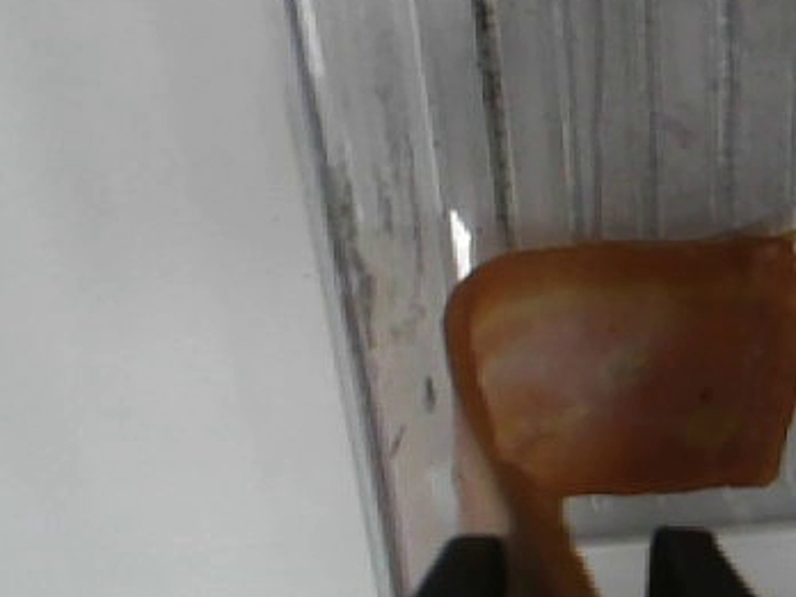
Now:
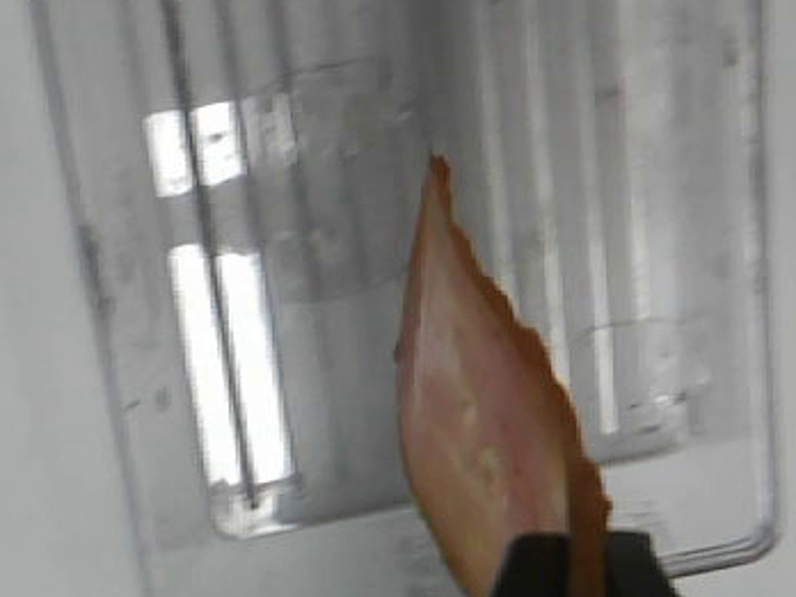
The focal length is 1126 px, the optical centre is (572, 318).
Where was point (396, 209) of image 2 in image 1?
out of view
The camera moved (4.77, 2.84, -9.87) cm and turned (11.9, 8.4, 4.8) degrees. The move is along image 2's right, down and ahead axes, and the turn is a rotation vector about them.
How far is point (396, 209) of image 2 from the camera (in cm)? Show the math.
In image 1: out of view, so can't triangulate
Depth ~ 26.4 cm
